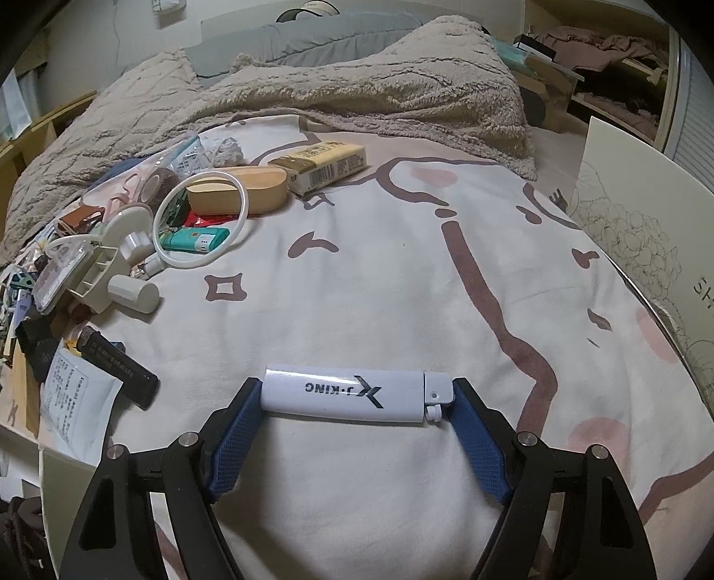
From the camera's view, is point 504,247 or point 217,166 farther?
point 217,166

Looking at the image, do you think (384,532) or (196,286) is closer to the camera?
(384,532)

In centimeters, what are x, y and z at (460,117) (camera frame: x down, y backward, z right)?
(-21.6, -28.5, 12.7)

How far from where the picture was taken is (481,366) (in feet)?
0.35

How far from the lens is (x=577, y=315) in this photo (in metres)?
0.12

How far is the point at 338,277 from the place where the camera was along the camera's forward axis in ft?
0.50

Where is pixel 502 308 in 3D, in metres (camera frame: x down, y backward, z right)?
(0.009, -0.127, 0.073)

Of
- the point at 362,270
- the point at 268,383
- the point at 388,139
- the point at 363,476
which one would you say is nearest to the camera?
the point at 363,476

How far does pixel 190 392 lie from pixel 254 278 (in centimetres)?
7.5

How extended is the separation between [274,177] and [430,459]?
0.21 meters

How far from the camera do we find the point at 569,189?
0.845ft

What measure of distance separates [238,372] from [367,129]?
1.034 feet

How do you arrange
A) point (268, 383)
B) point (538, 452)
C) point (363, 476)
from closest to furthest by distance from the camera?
point (538, 452) → point (363, 476) → point (268, 383)

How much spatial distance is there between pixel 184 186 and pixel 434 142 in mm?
269

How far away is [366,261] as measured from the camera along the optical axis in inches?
6.24

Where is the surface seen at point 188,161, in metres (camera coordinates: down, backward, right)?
(-0.136, -0.232, -0.174)

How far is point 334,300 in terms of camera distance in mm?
141

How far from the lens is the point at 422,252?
0.521 ft

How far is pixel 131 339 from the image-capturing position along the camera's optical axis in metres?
0.13

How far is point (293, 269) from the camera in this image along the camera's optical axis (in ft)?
0.52

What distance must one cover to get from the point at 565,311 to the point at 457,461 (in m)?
0.10

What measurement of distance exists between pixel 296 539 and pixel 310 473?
0.03 metres

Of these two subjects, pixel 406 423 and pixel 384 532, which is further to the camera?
pixel 406 423
